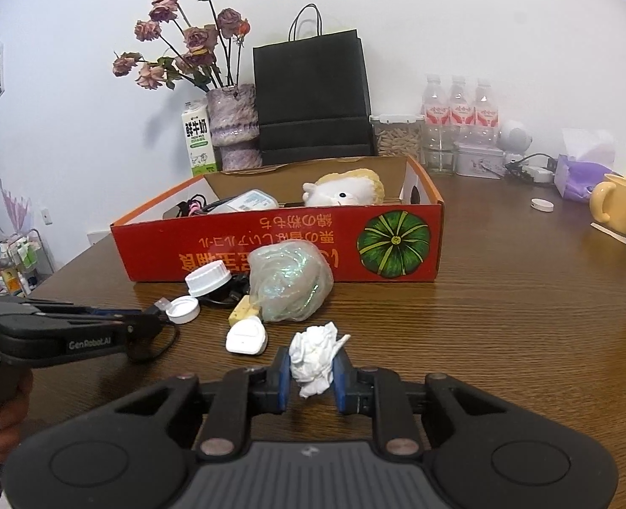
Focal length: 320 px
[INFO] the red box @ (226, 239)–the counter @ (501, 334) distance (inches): 9.5
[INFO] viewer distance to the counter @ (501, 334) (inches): 7.7
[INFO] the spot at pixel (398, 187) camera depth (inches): 18.0
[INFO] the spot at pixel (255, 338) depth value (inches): 8.1
